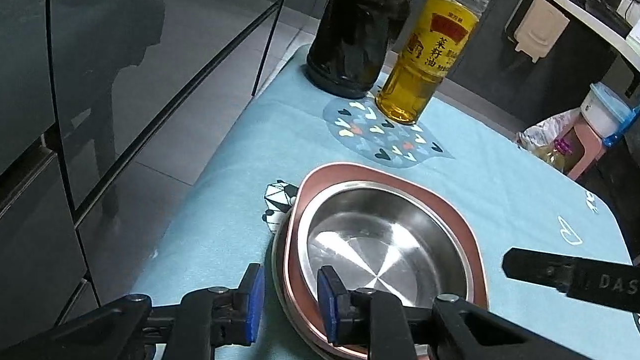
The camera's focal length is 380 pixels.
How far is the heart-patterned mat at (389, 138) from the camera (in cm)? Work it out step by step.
True size ≈ 11.7 cm
Edges: (325, 105), (428, 159)
Apparent size = √((428 - 325)² + (159 - 105)²) = 116 px
Distance = focal length · true size / apparent size = 380 · 11.7 / 116 = 38.3 cm
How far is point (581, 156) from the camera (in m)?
1.05
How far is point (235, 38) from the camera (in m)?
0.60
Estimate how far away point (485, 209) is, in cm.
33.7
